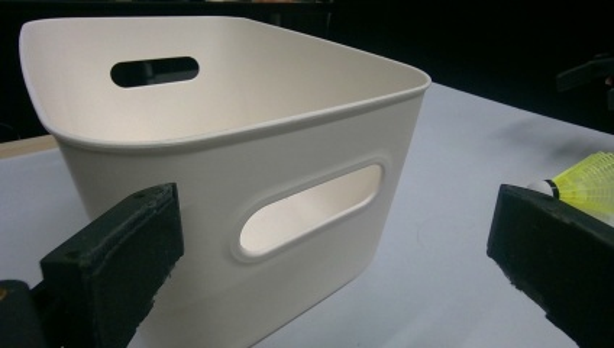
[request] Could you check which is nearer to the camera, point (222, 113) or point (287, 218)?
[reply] point (287, 218)
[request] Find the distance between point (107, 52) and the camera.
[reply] 279 millimetres
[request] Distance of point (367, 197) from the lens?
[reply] 187 millimetres
